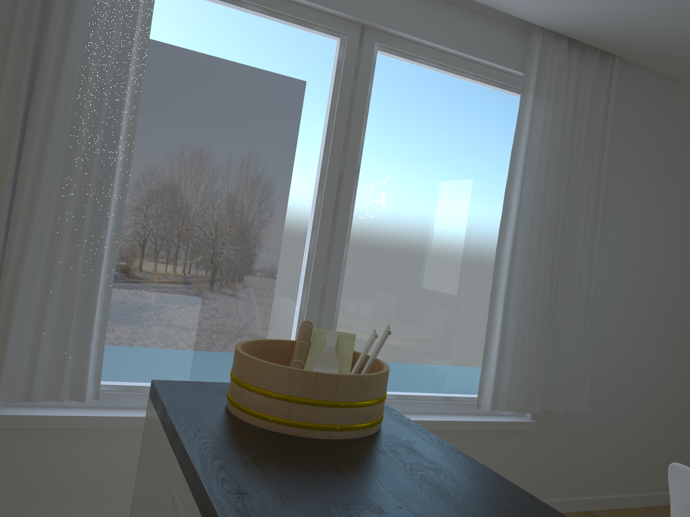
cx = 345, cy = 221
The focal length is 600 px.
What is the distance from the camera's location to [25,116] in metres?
2.26

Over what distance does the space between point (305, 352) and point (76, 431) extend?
1.39 metres

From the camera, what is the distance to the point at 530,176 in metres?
3.28

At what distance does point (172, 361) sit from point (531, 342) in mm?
1882

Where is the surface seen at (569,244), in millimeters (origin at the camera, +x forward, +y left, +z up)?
(3405, -1283, -136)

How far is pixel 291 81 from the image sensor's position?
285 centimetres

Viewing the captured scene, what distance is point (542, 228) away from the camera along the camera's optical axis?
330 centimetres

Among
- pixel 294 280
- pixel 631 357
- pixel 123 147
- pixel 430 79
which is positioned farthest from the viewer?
pixel 631 357

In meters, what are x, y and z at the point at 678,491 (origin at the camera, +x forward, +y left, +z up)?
(1.67, -0.94, -0.76)

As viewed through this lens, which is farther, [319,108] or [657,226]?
[657,226]

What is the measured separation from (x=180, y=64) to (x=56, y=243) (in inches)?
36.9

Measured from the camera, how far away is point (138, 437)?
8.20 feet

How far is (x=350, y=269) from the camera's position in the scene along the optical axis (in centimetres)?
300

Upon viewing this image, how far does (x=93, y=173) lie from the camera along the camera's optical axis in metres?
2.31

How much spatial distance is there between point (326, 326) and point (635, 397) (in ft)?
7.17

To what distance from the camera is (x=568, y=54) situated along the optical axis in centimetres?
341

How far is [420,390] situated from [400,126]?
1.41m

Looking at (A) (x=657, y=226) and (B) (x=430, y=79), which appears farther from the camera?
(A) (x=657, y=226)

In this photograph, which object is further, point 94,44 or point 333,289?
point 333,289

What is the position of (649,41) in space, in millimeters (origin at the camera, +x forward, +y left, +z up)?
(3228, -1647, 973)

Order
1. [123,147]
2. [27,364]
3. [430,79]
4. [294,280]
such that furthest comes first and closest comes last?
[430,79], [294,280], [123,147], [27,364]

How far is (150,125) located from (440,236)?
1.58 metres

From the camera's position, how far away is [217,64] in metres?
2.70
